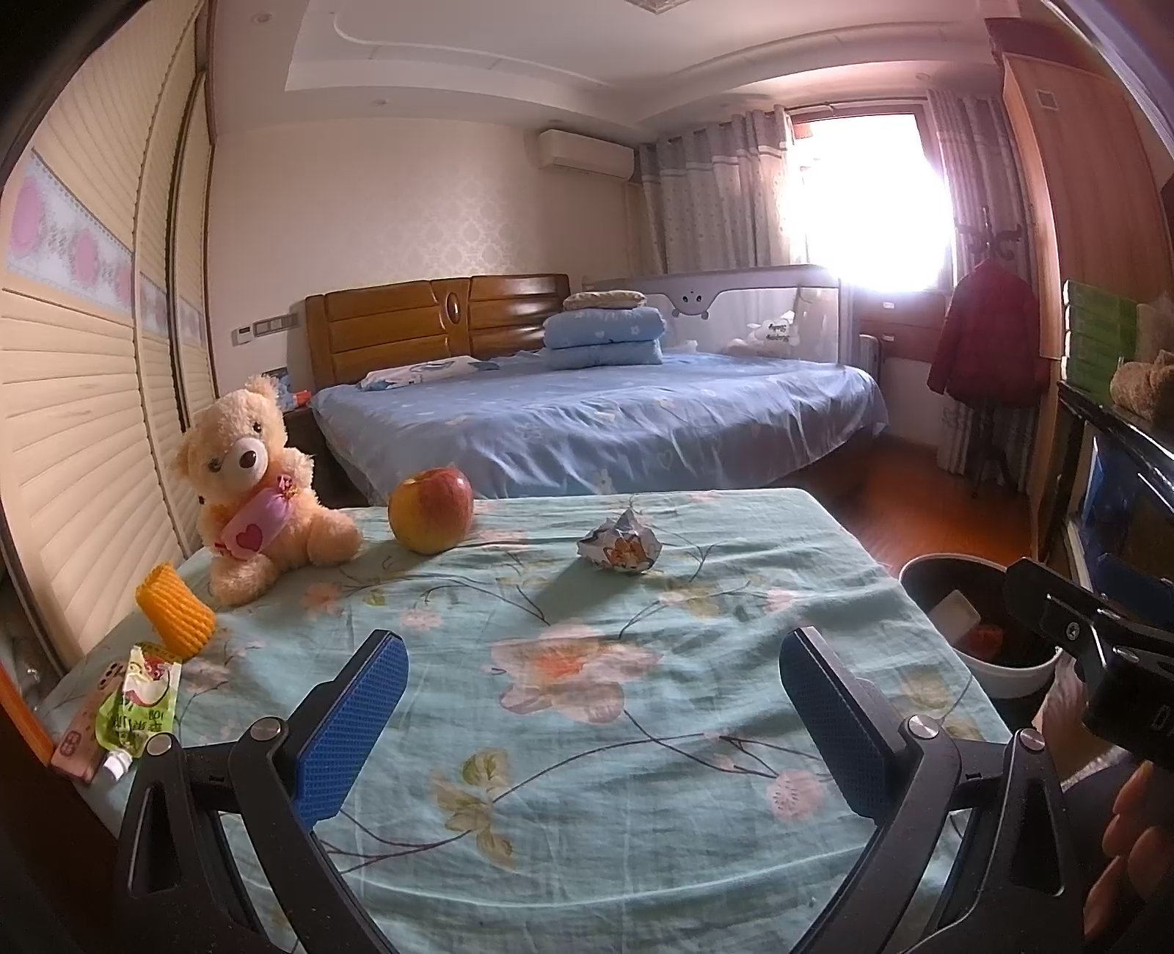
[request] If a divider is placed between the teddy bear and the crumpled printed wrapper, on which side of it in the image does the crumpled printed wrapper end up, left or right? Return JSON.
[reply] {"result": "right"}
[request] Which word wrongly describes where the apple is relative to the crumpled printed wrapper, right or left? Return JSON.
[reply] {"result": "right"}
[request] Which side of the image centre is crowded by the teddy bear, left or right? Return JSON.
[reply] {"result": "left"}
